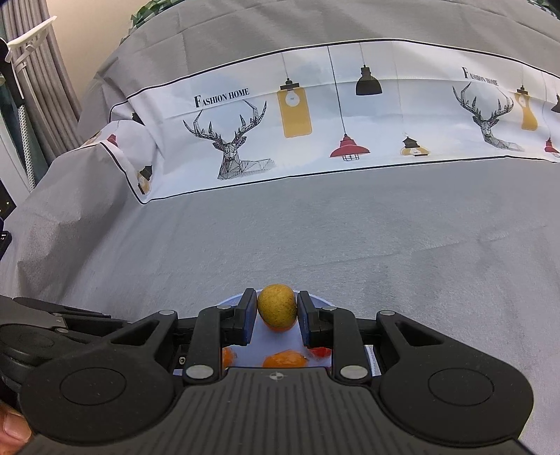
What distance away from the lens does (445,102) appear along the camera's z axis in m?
0.442

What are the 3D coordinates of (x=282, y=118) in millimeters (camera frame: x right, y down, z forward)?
(9, -255, 538)

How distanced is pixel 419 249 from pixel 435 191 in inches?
5.32

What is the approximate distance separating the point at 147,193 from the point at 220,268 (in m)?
0.337

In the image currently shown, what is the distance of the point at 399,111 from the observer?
0.481m

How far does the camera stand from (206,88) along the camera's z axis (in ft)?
1.706

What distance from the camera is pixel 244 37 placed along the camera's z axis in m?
0.452

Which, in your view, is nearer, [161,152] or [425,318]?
[425,318]

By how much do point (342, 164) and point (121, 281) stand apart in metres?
0.450

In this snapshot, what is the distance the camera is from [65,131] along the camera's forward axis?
704mm

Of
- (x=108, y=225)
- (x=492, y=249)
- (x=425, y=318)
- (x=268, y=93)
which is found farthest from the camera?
(x=268, y=93)

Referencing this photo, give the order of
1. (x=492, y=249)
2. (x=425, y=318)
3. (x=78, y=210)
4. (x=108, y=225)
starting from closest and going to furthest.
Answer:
(x=425, y=318) → (x=492, y=249) → (x=78, y=210) → (x=108, y=225)

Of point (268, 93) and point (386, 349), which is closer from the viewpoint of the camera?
point (386, 349)

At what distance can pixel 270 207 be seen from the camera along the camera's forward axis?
1.408 feet

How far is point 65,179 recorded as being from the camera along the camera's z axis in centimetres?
34.6

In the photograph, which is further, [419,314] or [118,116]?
[118,116]

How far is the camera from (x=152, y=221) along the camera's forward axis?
0.474 m

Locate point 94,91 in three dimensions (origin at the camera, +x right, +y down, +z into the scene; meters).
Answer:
(-0.542, -0.423, 0.544)

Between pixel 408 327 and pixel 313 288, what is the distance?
0.226m

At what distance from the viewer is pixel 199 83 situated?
514mm

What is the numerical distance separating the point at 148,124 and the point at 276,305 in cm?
60.4

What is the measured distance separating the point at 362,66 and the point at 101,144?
1.845 feet

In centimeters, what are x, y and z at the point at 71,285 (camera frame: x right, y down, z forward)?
(-34.9, 8.5, 33.6)
